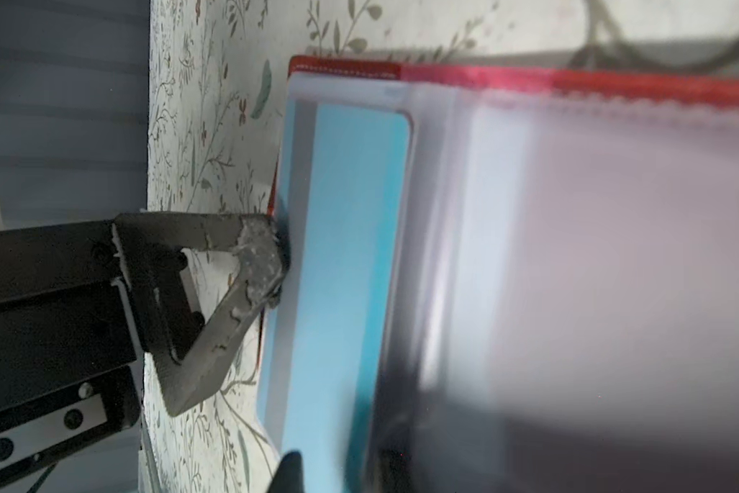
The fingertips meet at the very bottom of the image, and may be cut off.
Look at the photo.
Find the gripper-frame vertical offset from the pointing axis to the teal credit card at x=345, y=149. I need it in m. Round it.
0.05m up

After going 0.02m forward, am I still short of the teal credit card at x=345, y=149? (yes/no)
yes

